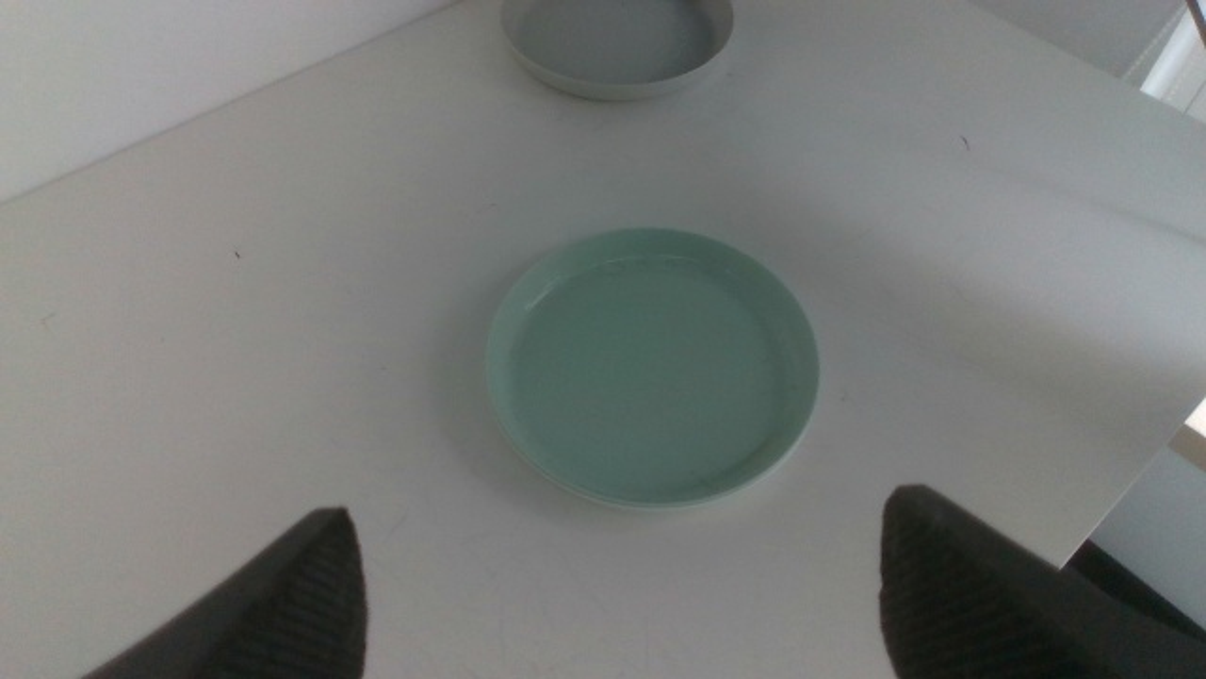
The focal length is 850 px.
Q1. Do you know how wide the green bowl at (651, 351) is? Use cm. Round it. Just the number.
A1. 18

